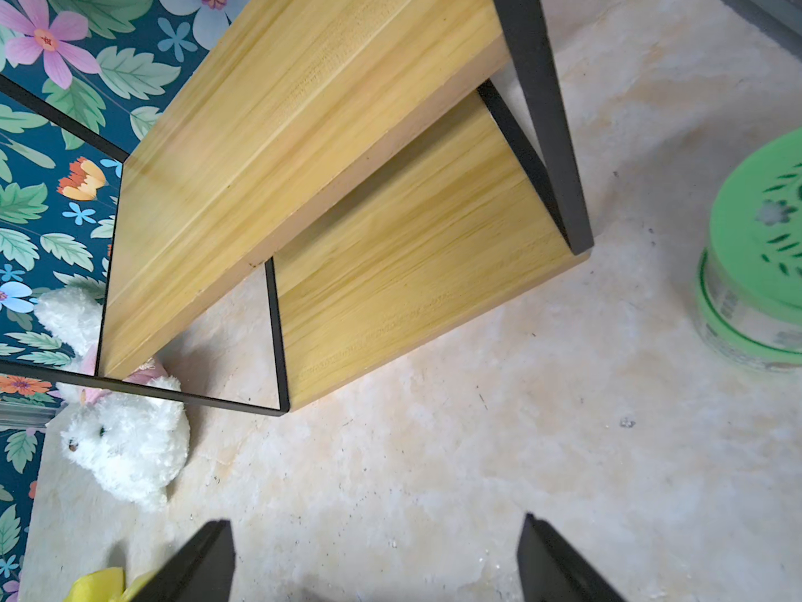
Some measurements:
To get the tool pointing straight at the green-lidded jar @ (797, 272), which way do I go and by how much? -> Needs 139 mm right and 46 mm up to point at the green-lidded jar @ (797, 272).
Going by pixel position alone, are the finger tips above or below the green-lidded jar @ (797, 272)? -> The finger tips appear below the green-lidded jar @ (797, 272) in the picture.
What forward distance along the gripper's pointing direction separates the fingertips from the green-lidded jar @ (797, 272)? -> The green-lidded jar @ (797, 272): 59 mm.
